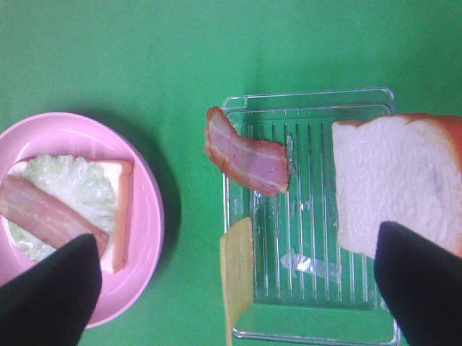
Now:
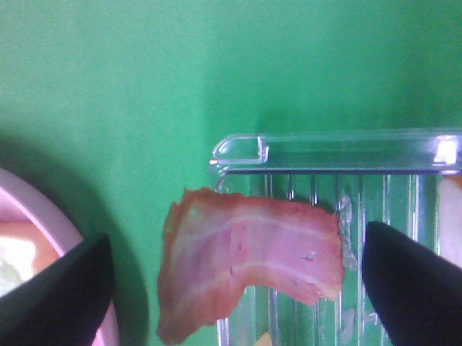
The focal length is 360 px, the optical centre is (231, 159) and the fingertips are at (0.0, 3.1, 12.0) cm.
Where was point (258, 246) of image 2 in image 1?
[244, 163]
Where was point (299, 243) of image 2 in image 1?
[266, 163]
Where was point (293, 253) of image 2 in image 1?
[262, 169]
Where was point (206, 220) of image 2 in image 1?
[221, 125]
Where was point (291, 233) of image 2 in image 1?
[262, 158]
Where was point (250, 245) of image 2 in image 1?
[240, 161]
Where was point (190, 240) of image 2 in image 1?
[214, 127]
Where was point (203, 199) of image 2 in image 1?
[220, 112]
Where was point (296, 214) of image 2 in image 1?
[264, 147]
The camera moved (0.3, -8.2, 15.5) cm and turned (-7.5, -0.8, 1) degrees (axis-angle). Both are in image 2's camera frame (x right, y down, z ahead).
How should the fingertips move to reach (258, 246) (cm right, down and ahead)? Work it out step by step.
In image 1: (244, 163)
Lens distortion: small
Corrected for the turn = (244, 163) rotated by (7.5, 0.8, -1) degrees = (249, 115)
Disparity in y = 115 − 246 = -131 px
Pixels from centre = 115 − 159 = -44 px
Depth = (focal length × move down − pixels from centre × move ahead) ÷ disparity = (360 × (-8.2) − (-44) × 15.5) ÷ (-131) = (-2952 − (-682)) ÷ (-131) = -2270 ÷ (-131) = 17.3 cm
Right of the camera = (x − centre x) × depth ÷ focal length = (258 − 231) × 17.3 ÷ 360 = 1.3 cm
Down from the camera = (y − centre y) × depth ÷ focal length = (246 − 159) × 17.3 ÷ 360 = 4.2 cm
From the fingertips = (right, down, depth) − fingertips = (1.3, 4.2, 17.3) − (0.0, 3.1, 12.0) = (1.3, 1.1, 5.3) cm
If I closed now, would that point be between the fingertips? no
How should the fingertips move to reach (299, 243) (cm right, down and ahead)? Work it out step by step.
In image 1: (266, 163)
Lens distortion: small
Corrected for the turn = (266, 163) rotated by (7.5, 0.8, -1) degrees = (271, 115)
Disparity in y = 115 − 243 = -128 px
Pixels from centre = 115 − 159 = -44 px
Depth = (focal length × move down − pixels from centre × move ahead) ÷ disparity = (360 × (-8.2) − (-44) × 15.5) ÷ (-128) = (-2952 − (-682)) ÷ (-128) = -2270 ÷ (-128) = 17.7 cm
Right of the camera = (x − centre x) × depth ÷ focal length = (299 − 231) × 17.7 ÷ 360 = 3.3 cm
Down from the camera = (y − centre y) × depth ÷ focal length = (243 − 159) × 17.7 ÷ 360 = 4.1 cm
From the fingertips = (right, down, depth) − fingertips = (3.3, 4.1, 17.7) − (0.0, 3.1, 12.0) = (3.3, 1.0, 5.7) cm
If I closed now, would that point be between the fingertips? no
